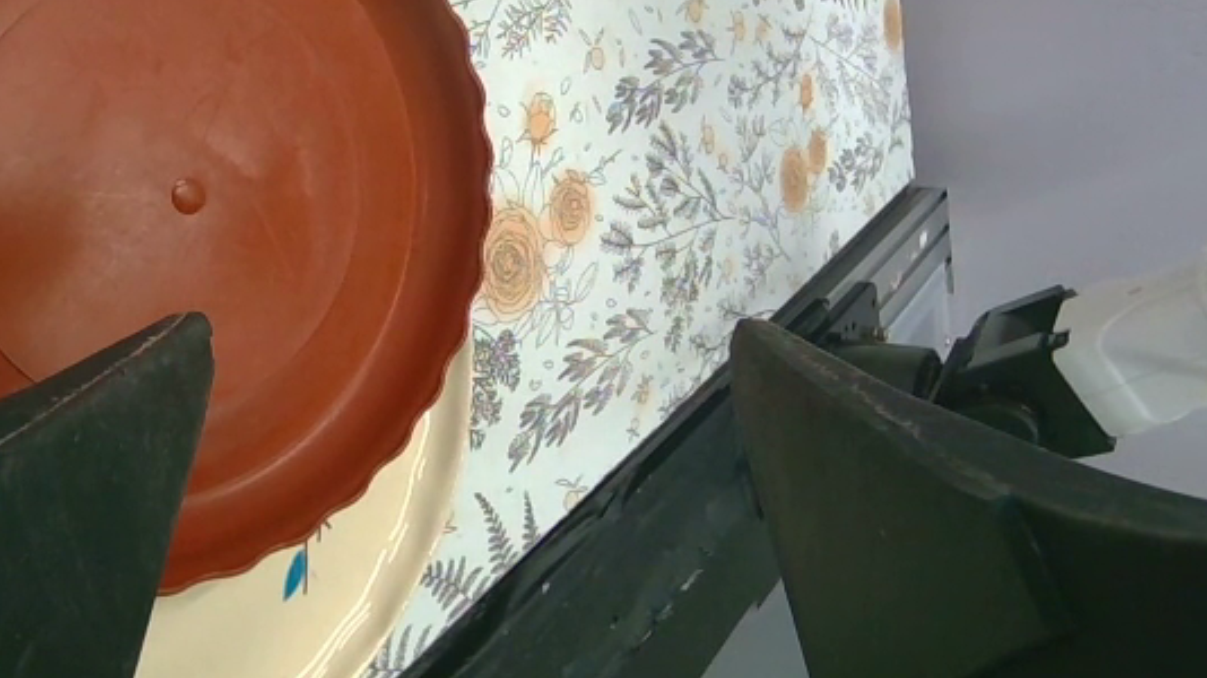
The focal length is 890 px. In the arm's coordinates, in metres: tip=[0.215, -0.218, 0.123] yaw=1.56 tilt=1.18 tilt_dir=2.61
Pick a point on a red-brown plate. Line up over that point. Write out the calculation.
Red-brown plate: at (120, 64)
Going straight down, the gripper lands at: (142, 315)
Error right in the image ≈ -0.018 m
Error up in the image ≈ 0.056 m
Image right, in the arm's axes = (cos(yaw), sin(yaw)) = (cos(1.56), sin(1.56)) = (0.011, 1.000)
Image up, in the arm's axes = (-sin(yaw), cos(yaw)) = (-1.000, 0.011)
Move = error right × image right + error up × image up = -0.018 × (0.011, 1.000) + 0.056 × (-1.000, 0.011) = (-0.056, -0.017) m
Target = tip + move = (0.215, -0.218) + (-0.056, -0.017) = (0.159, -0.235) m
Distance to move = √((-0.056)² + (-0.017)²) = 0.059 m
Lined up before moving (within 0.02 m)? 0.059 ≥ 0.02, so no
